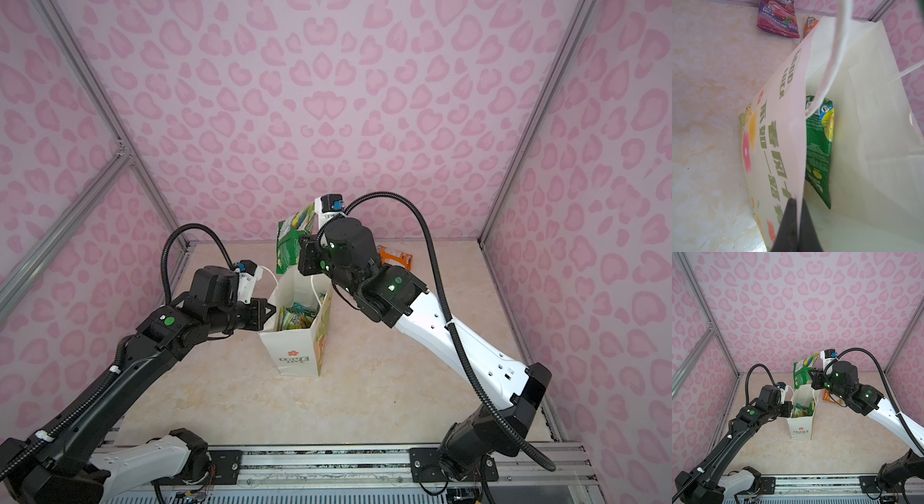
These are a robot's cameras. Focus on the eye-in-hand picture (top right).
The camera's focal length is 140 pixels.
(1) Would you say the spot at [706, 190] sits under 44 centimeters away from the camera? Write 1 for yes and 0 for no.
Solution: 1
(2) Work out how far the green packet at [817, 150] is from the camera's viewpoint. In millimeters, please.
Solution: I'd estimate 225 millimeters.
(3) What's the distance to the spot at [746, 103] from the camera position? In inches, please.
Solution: Close to 13.6 inches.
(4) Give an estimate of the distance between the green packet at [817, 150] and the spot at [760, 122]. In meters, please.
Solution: Close to 0.122 meters.
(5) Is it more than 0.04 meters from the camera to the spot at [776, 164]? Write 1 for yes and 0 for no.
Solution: 1
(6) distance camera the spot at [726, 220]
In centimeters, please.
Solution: Roughly 27.3 centimeters.
